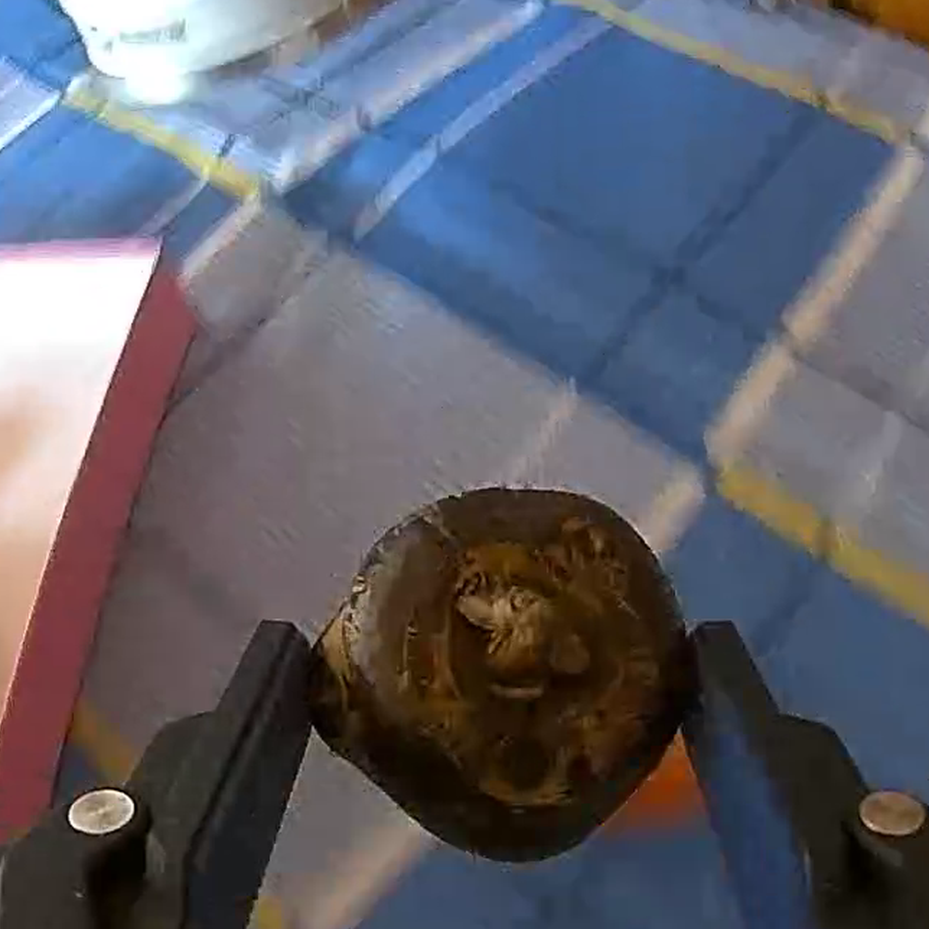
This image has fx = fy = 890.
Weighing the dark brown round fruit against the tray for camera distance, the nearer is the dark brown round fruit.
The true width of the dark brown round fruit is 4.5 cm.
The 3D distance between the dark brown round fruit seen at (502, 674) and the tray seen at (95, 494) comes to 15.6 cm.
